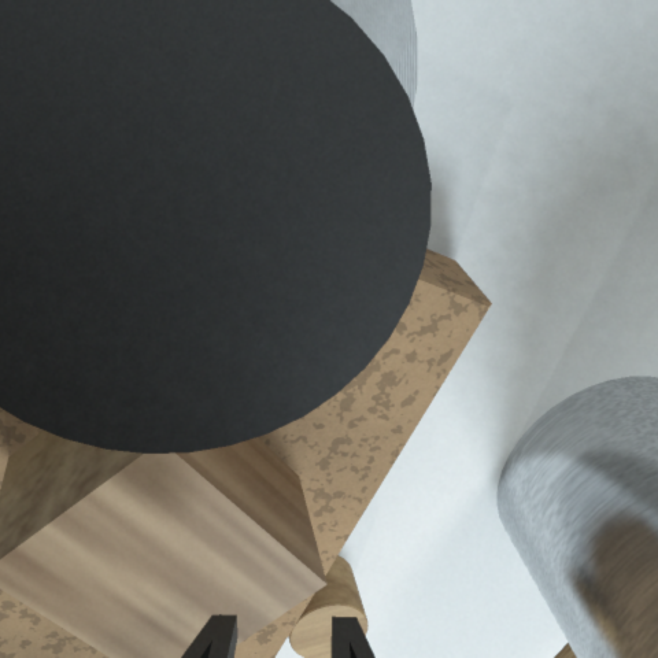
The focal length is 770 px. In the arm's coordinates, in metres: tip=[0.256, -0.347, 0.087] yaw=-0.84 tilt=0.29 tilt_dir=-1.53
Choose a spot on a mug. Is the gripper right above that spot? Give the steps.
Mug: at (643, 521)
Going straight down, the gripper lands at: (270, 549)
Error right in the picture ≈ 0.093 m
Error up in the picture ≈ -0.021 m, after correcting for the viewing angle (in raw pixels, the point is above the landing spot)
Picture right, in the arm's axes = (cos(yaw), sin(yaw)) = (cos(-0.84), sin(-0.84)) = (0.667, -0.745)
Picture up, in the arm's axes = (-sin(yaw), cos(yaw)) = (0.745, 0.667)
Move = error right × picture right + error up × picture up = 0.093 × (0.667, -0.745) + (-0.021) × (0.745, 0.667) = (0.046, -0.083) m
Target = tip + move = (0.256, -0.347) + (0.046, -0.083) = (0.302, -0.430) m
Distance to move = √(0.046² + (-0.083)²) = 0.095 m
Lined up (within 0.02 m)? 0.095 ≥ 0.02, so no
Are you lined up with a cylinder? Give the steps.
Cylinder: at (324, 606)
Going straight down, the gripper lands at: (270, 549)
Error right in the picture ≈ 0.019 m
Error up in the picture ≈ -0.066 m
Picture right, in the arm's axes = (cos(yaw), sin(yaw)) = (cos(-0.84), sin(-0.84)) = (0.667, -0.745)
Picture up, in the arm's axes = (-sin(yaw), cos(yaw)) = (0.745, 0.667)
Move = error right × picture right + error up × picture up = 0.019 × (0.667, -0.745) + (-0.066) × (0.745, 0.667) = (-0.036, -0.058) m
Target = tip + move = (0.256, -0.347) + (-0.036, -0.058) = (0.220, -0.405) m
Distance to move = √((-0.036)² + (-0.058)²) = 0.068 m
Lined up (within 0.02 m)? 0.068 ≥ 0.02, so no
